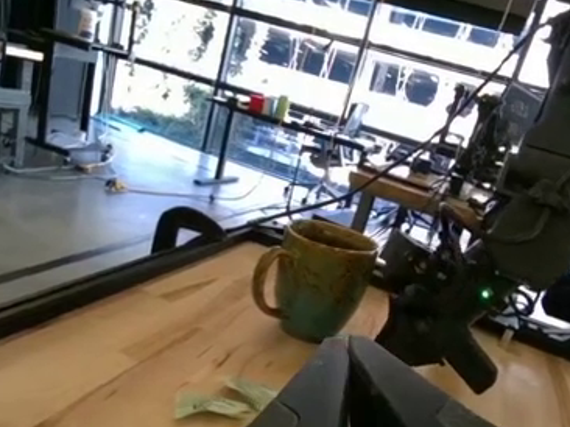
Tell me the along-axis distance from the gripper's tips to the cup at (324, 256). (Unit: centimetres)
37.7

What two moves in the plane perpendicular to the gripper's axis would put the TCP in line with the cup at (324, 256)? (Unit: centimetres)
right by 0.7 / down by 10.0

